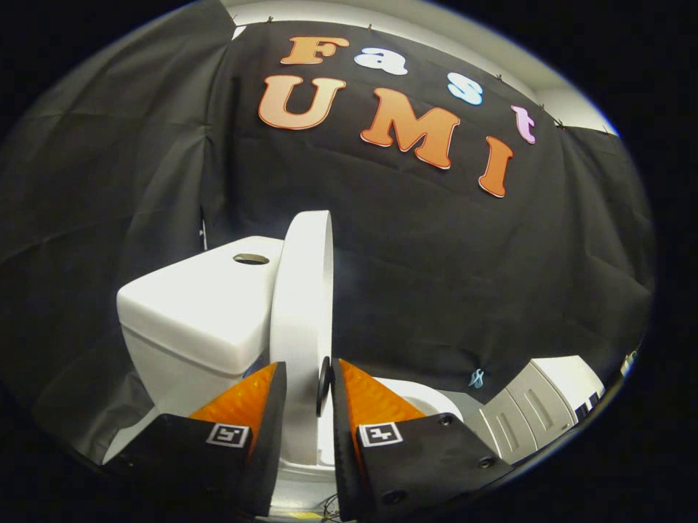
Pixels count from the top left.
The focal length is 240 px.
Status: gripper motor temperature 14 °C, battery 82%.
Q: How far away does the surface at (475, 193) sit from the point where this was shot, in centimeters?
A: 96.3cm
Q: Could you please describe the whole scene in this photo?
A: A gripper with black and orange fingers is at the raised lid or seat of a white toilet, which has its tank behind it. Black cloth hangs in the background with letters spelling "Fast UMI" on it. A pale, ribbed object stands at the lower right.
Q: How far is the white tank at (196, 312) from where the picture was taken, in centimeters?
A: 15.6cm
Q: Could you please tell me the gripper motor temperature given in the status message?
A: 14 °C
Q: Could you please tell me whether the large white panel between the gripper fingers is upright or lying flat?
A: The white panel is upright.
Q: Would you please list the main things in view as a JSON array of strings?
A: ["white toilet with tank", "black and orange gripper fingers", "square black-and-white markers", "black cloth backdrop", "decorative letters", "pale ribbed object"]
